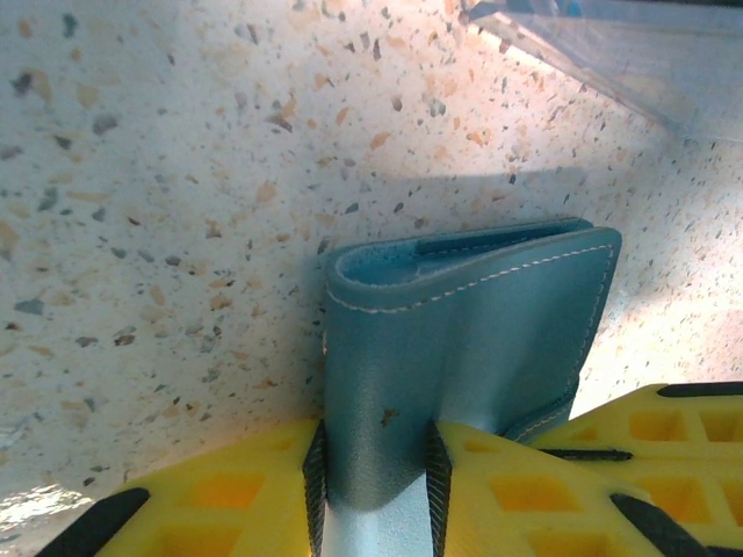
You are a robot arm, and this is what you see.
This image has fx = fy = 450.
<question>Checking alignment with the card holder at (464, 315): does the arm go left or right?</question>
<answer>right</answer>
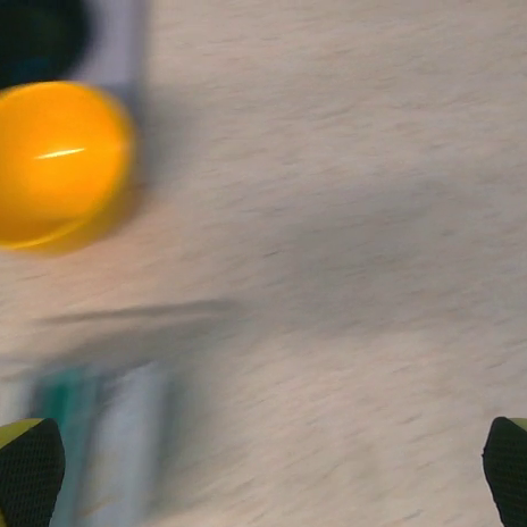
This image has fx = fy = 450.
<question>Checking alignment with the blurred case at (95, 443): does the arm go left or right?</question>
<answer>left</answer>
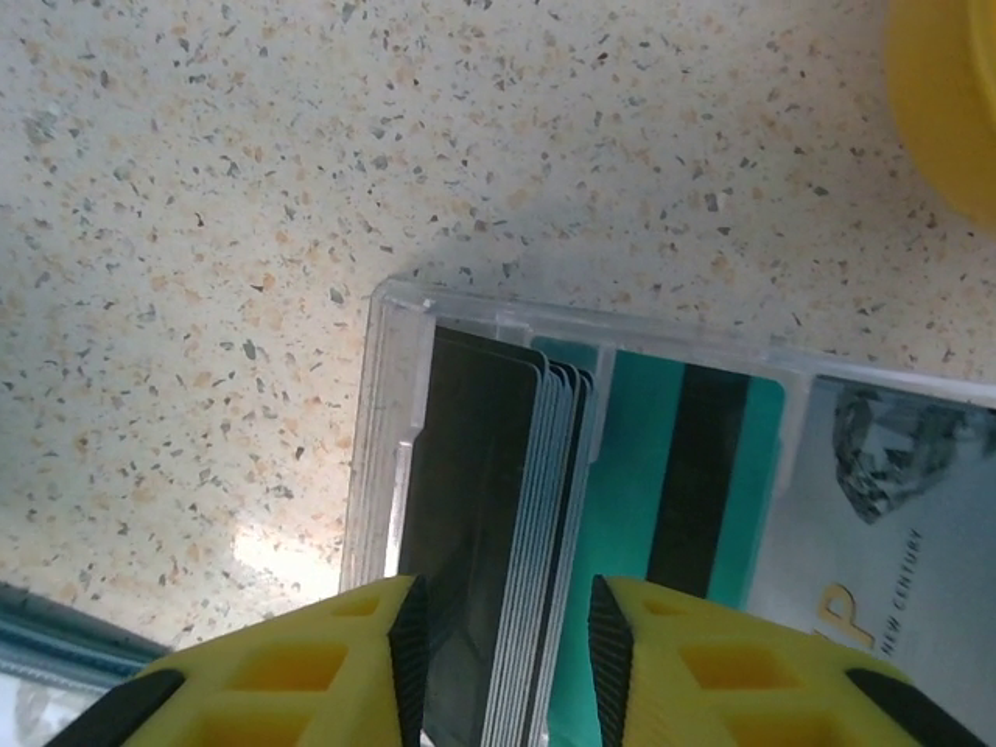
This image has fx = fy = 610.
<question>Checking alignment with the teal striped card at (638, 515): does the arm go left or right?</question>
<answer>right</answer>
